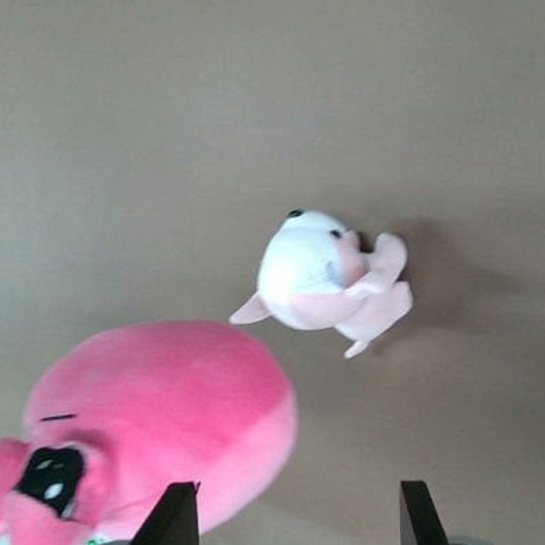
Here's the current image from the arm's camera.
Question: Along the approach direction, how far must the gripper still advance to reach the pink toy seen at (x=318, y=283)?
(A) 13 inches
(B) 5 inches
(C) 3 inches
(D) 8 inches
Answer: A

